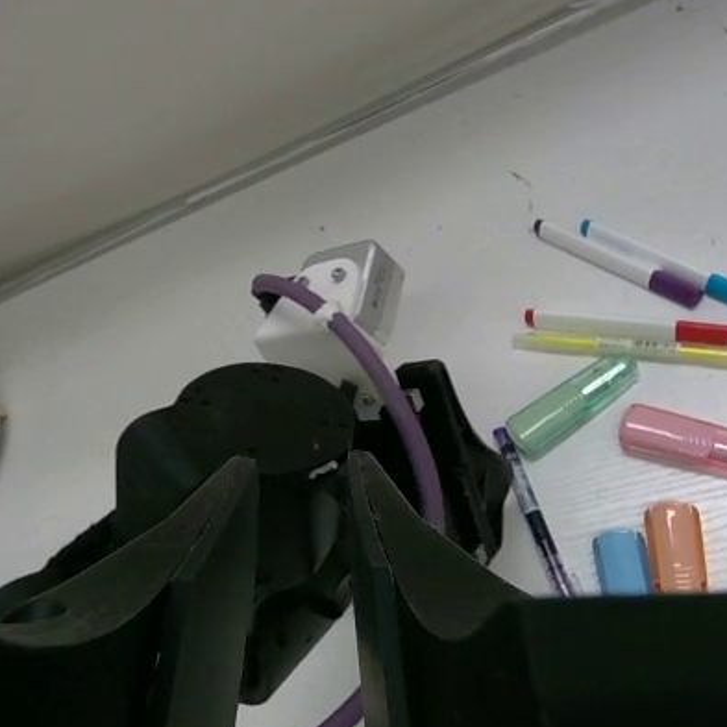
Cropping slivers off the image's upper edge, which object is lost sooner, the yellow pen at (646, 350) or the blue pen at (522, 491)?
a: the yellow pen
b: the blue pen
a
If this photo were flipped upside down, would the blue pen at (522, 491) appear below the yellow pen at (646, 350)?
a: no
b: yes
a
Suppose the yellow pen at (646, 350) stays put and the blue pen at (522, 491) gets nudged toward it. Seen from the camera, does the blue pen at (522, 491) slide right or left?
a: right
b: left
a
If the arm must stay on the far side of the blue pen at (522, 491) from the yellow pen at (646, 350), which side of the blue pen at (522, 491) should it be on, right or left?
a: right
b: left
b
